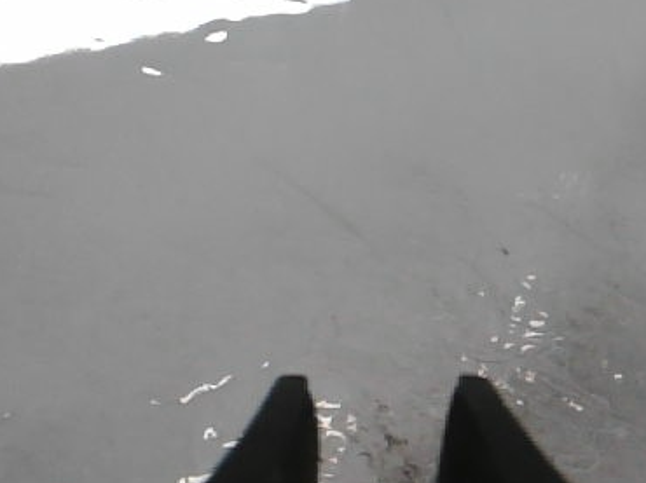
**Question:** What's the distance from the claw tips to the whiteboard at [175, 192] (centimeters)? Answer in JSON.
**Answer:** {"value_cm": 11.3}

